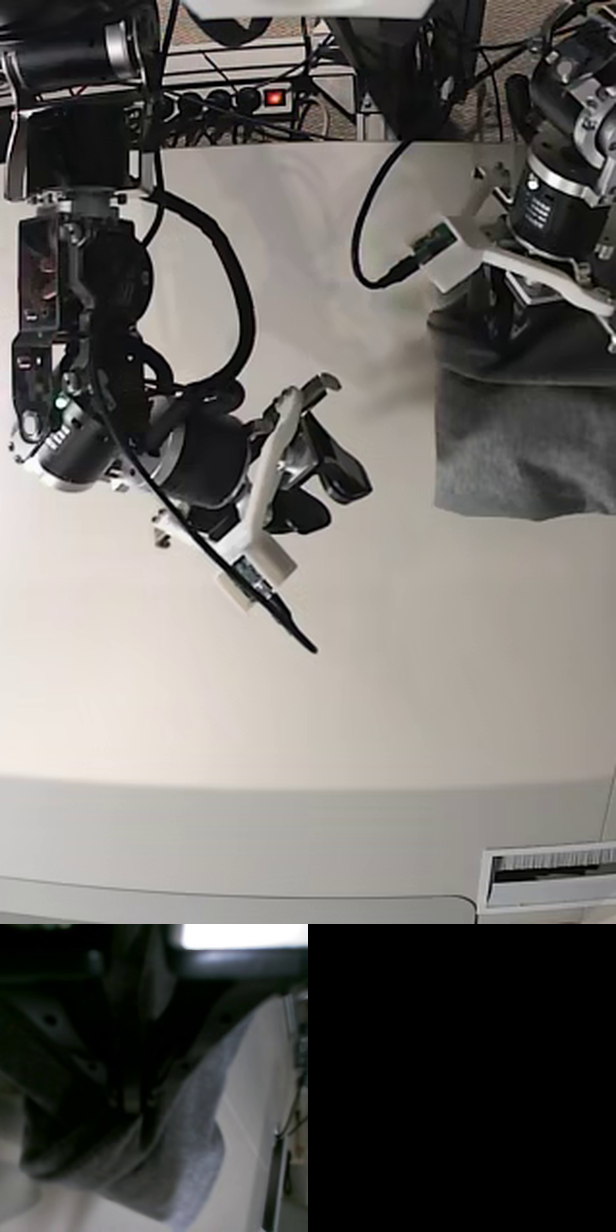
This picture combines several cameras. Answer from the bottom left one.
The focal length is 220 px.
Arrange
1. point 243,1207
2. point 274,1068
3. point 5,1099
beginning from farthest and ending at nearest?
1. point 274,1068
2. point 243,1207
3. point 5,1099

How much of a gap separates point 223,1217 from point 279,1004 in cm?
54.1

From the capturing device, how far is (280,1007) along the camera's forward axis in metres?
0.630

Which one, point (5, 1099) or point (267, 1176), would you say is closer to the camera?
point (5, 1099)

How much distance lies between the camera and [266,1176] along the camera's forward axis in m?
0.491

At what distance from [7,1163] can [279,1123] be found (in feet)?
2.021

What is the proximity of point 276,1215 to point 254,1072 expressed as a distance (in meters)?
0.301

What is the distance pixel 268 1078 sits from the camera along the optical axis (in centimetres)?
52.5

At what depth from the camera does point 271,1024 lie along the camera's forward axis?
21.95 inches

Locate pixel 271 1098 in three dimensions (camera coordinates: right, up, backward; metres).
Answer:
(0.264, -0.048, -0.535)

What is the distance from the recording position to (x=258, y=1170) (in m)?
0.448

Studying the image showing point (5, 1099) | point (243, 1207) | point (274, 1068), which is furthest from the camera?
point (274, 1068)

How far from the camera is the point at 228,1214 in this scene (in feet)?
1.103

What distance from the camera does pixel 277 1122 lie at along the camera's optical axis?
1.882ft

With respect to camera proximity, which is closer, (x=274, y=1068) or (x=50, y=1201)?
(x=50, y=1201)

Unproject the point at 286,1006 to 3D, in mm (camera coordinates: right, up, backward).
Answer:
(372, 203, -672)

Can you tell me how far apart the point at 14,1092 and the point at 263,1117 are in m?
0.488

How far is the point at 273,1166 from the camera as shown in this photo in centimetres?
52.8

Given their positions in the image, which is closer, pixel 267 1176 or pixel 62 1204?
pixel 62 1204

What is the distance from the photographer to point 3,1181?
0.111 meters

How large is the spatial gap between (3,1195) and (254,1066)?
0.439 m

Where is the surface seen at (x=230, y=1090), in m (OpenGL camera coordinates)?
(0.121, -0.020, -0.357)

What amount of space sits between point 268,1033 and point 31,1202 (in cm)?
55.3
